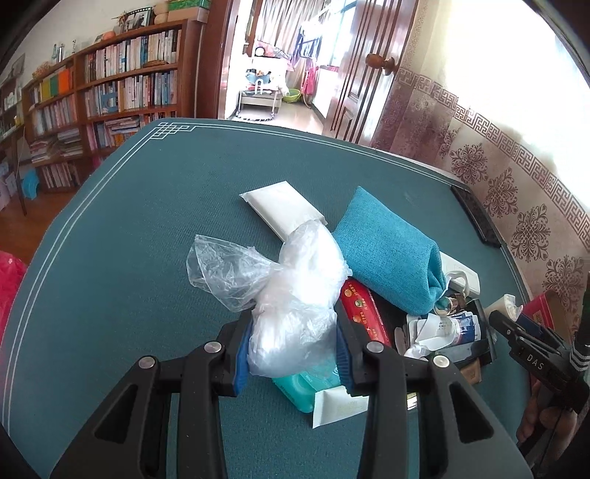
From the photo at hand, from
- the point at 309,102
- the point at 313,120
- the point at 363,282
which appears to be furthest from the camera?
the point at 309,102

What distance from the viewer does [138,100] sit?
2.836ft

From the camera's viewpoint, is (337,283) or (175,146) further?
(175,146)

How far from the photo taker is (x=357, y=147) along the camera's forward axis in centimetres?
40.0

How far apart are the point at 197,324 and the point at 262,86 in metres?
3.136

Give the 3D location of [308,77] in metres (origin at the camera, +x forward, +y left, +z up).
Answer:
(3.260, -0.296, 3.076)

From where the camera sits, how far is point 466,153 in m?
0.423

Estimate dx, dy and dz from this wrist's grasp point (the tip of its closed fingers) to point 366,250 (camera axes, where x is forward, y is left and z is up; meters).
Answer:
(0.029, -0.055, 0.032)

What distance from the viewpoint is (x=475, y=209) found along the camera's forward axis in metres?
0.359

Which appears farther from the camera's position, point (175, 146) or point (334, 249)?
point (175, 146)

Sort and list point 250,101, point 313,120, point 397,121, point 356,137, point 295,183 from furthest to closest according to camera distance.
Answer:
1. point 313,120
2. point 250,101
3. point 356,137
4. point 397,121
5. point 295,183

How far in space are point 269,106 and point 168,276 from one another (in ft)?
11.711

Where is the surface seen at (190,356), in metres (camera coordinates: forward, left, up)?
(0.067, 0.035, -0.038)

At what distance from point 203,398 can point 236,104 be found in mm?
3377

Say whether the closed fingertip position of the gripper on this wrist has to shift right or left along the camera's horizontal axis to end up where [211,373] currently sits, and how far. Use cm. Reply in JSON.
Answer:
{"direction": "left", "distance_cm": 2.6}

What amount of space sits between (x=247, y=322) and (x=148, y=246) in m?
0.148

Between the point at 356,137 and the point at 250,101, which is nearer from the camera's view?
the point at 356,137

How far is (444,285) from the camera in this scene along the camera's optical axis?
174mm

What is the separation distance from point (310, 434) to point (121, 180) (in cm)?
34.1

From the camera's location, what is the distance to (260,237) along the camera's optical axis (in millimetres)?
213

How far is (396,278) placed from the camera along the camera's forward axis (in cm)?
15.5

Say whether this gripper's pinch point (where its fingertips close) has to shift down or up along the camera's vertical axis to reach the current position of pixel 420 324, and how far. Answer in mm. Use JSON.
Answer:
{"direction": "down", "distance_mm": 28}

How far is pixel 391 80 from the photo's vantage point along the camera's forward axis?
47.2cm

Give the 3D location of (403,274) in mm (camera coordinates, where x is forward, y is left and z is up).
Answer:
(154, -84, -21)

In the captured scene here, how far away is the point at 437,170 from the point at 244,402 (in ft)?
1.952

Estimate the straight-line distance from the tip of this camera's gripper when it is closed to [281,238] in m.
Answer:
0.086

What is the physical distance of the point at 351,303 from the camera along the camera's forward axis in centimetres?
15.7
